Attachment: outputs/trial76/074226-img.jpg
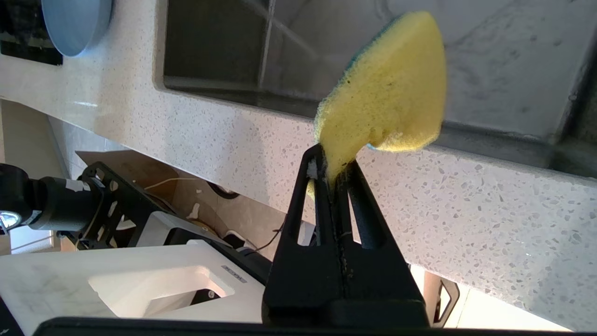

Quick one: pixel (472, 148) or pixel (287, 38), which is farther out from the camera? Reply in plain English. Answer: In terms of distance to the camera, between pixel (287, 38) and pixel (472, 148) the larger belongs to pixel (287, 38).
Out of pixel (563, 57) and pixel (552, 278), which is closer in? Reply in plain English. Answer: Measured from the camera, the closer of pixel (563, 57) and pixel (552, 278) is pixel (552, 278).
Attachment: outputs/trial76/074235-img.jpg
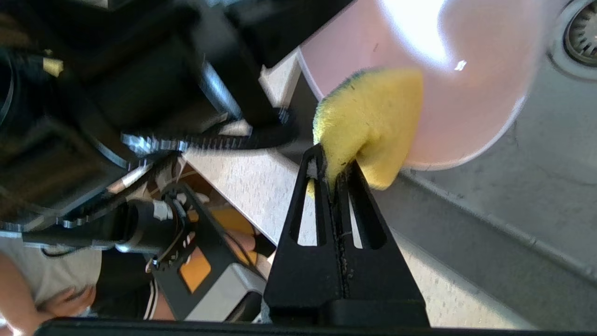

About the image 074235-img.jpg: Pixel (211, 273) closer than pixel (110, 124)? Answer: no
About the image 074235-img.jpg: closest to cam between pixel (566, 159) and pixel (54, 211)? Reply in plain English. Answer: Between pixel (54, 211) and pixel (566, 159), the nearer to the camera turns out to be pixel (54, 211).
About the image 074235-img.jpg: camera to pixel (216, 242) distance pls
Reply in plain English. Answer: Looking through the camera, pixel (216, 242) is about 48.9 centimetres away.
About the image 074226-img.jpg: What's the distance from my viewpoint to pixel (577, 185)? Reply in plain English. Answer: Measured from the camera, pixel (577, 185) is 19.3 centimetres away.
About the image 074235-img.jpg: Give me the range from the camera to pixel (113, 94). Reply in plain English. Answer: The image puts pixel (113, 94) at a depth of 13.1 centimetres.
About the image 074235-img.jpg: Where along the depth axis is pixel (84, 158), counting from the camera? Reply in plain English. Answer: The camera sees pixel (84, 158) at a depth of 14.1 centimetres.
